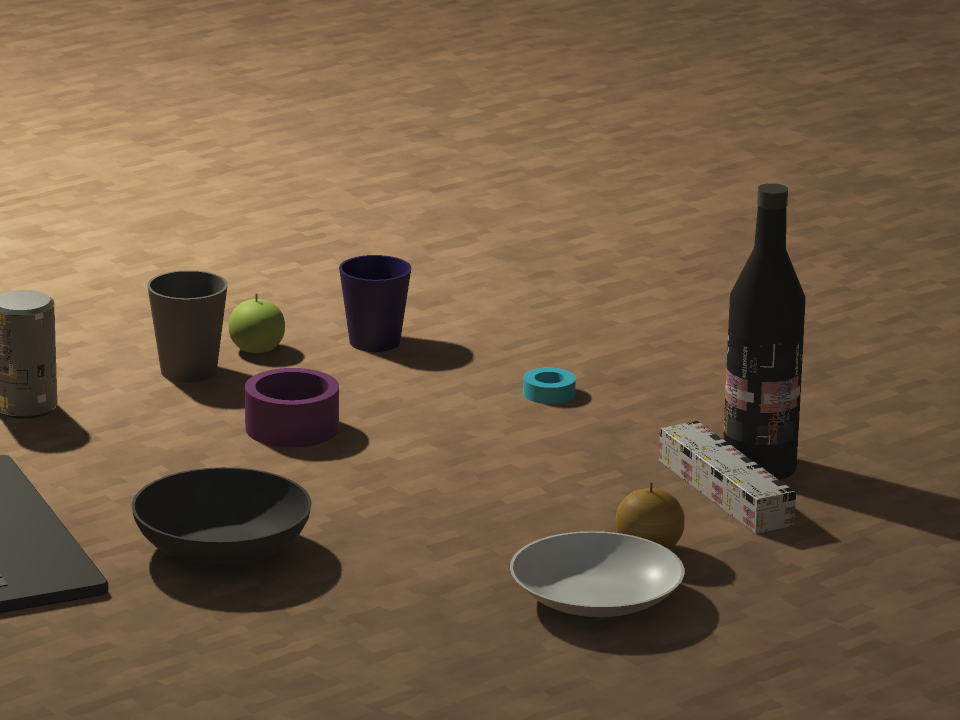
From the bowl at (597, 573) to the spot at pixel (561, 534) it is 5 cm.
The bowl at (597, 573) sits 348 cm from the camera.
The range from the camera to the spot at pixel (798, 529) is 359 cm.
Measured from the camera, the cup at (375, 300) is 396 cm away.
